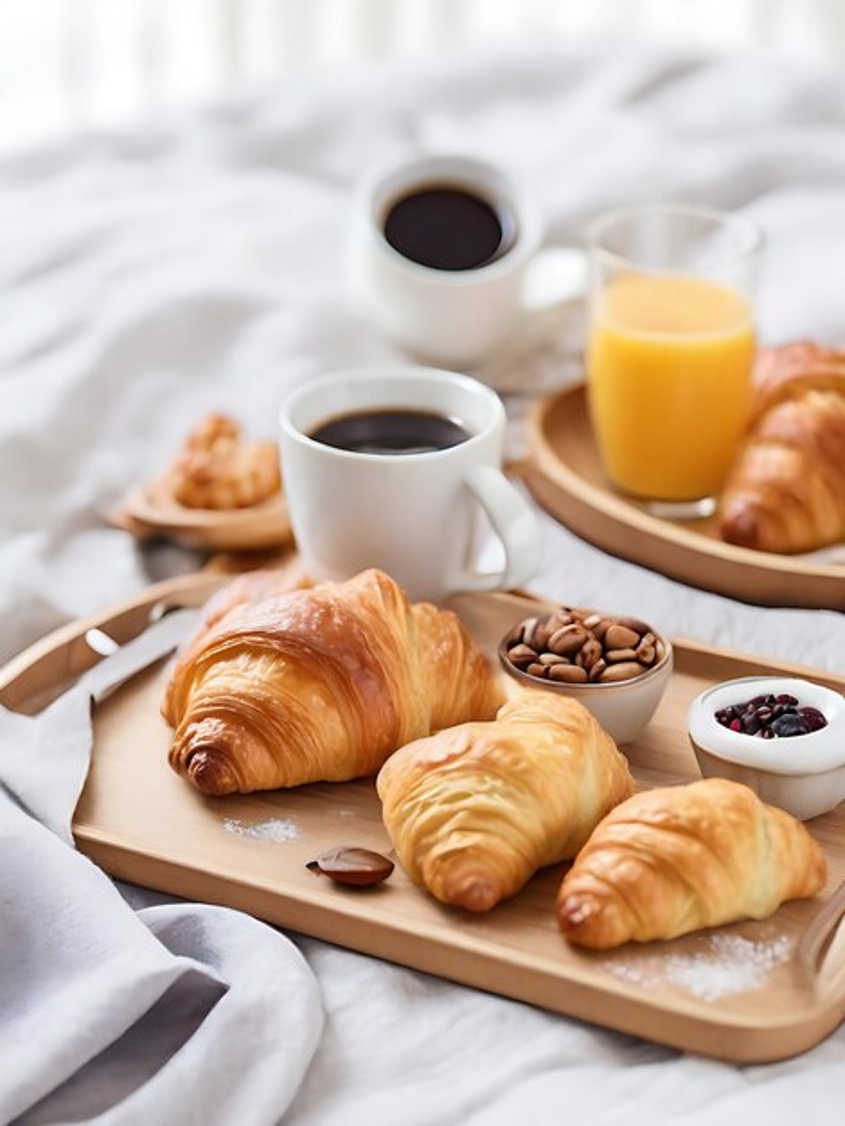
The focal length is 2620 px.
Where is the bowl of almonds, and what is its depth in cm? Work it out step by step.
Pixel: (594, 664)
Edges: (506, 634), (664, 689)
Size in the image = √((664 − 506)² + (689 − 634)²) = 167 px
Real size ≈ 6.2 cm
Distance from the camera = focal length × real size ÷ size in the image = 2620 × 6.2 ÷ 167 = 97.3 cm
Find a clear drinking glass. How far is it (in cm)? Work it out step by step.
Pixel: (671, 349)
Edges: (667, 515), (675, 205)
Size in the image = √((675 − 667)² + (515 − 205)²) = 310 px
Real size ≈ 14.0 cm
Distance from the camera = focal length × real size ÷ size in the image = 2620 × 14.0 ÷ 310 = 118.3 cm
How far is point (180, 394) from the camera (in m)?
1.277
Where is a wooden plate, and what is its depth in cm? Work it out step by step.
Pixel: (204, 522)
Edges: (115, 513), (292, 533)
Size in the image = √((292 − 115)² + (533 − 513)²) = 178 px
Real size ≈ 7.8 cm
Distance from the camera = focal length × real size ÷ size in the image = 2620 × 7.8 ÷ 178 = 114.8 cm
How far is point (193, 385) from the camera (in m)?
1.285
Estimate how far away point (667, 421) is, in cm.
117.6
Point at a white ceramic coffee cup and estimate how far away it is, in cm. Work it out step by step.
Pixel: (403, 486)
Edges: (281, 420), (538, 556)
Size in the image = √((538 − 281)² + (556 − 420)²) = 291 px
Real size ≈ 11.5 cm
Distance from the camera = focal length × real size ÷ size in the image = 2620 × 11.5 ÷ 291 = 103.5 cm
